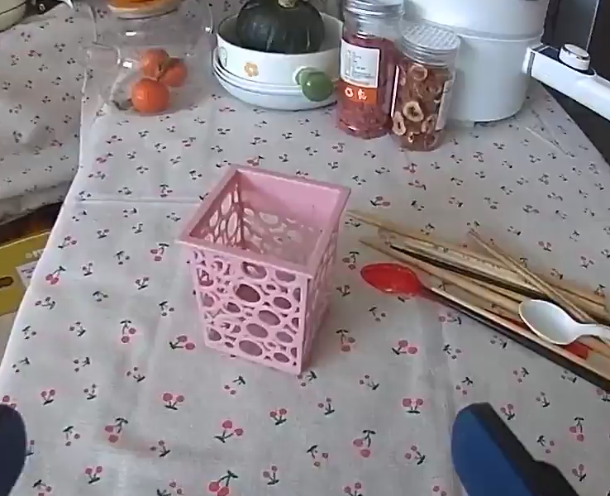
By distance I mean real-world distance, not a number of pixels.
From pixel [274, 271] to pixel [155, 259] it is 16.1 centimetres.
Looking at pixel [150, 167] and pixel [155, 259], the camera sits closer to pixel [155, 259].
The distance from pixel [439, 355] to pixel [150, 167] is 31.1 centimetres.
